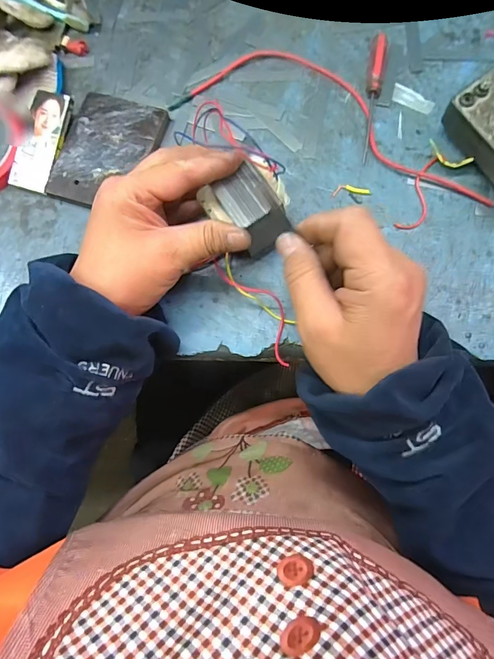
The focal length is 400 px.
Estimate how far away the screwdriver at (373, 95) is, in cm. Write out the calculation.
Opposite edges: (381, 31), (364, 164)
Real size parallel to the image plane ≈ 11.7 cm
Apparent size = √((381 - 364)² + (164 - 31)²) = 134 px
Distance = focal length × real size / apparent size = 400 × 11.7 / 134 = 34.9 cm
